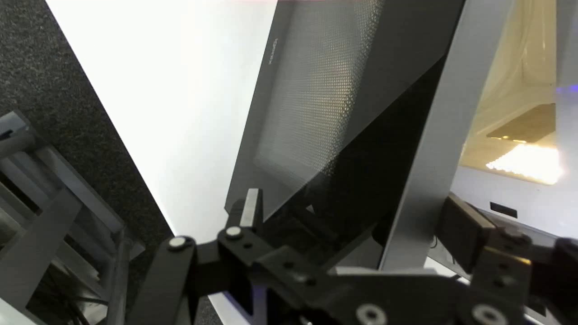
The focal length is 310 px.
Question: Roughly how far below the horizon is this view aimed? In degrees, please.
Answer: 63

